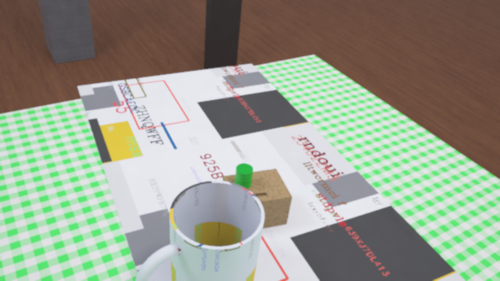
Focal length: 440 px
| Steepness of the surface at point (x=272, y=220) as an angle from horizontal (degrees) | 90 |
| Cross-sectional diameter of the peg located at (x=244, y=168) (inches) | 0.7 |
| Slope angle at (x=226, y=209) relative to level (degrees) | 90 |
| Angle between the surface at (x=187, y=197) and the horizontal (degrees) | 89 |
